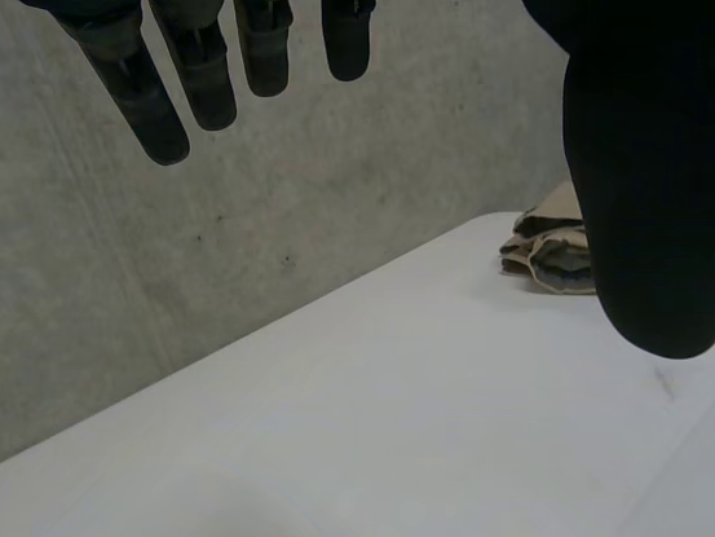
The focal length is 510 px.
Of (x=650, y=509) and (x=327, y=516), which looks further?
(x=327, y=516)

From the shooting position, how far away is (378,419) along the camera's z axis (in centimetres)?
43.2

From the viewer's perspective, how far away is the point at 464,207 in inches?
38.22

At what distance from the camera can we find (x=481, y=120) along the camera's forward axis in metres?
0.978

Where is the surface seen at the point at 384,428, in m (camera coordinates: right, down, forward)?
(0.022, 0.133, 0.418)

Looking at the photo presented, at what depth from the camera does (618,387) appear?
38.7 cm

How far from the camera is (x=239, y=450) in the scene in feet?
1.464

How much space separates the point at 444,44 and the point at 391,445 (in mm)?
751

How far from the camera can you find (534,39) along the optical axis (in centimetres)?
105.1

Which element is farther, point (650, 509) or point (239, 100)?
point (239, 100)

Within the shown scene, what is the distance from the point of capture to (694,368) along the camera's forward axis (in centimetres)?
38.3

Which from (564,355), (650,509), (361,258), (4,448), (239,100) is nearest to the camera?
(650,509)

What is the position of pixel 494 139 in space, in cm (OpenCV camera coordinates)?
(27.2, -25.7, 100.6)

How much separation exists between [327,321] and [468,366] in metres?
0.257

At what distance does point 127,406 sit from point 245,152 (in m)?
0.361

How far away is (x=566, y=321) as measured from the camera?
1.649 ft

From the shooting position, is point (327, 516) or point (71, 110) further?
point (71, 110)

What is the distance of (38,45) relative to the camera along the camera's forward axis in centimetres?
55.4

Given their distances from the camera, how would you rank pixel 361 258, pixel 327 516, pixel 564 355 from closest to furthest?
pixel 327 516, pixel 564 355, pixel 361 258

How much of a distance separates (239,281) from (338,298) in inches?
5.85

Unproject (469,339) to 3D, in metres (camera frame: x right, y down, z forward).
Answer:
(0.116, 0.074, 0.522)

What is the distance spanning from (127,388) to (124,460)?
0.539ft

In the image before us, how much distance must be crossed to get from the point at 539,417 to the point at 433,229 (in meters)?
0.579
